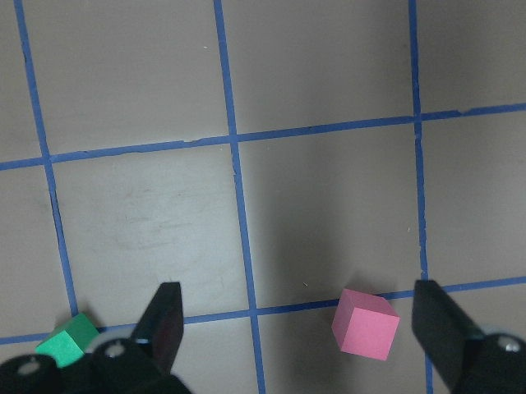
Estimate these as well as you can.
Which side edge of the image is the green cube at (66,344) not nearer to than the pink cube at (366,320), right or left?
right
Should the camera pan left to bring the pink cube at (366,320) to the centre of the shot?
no
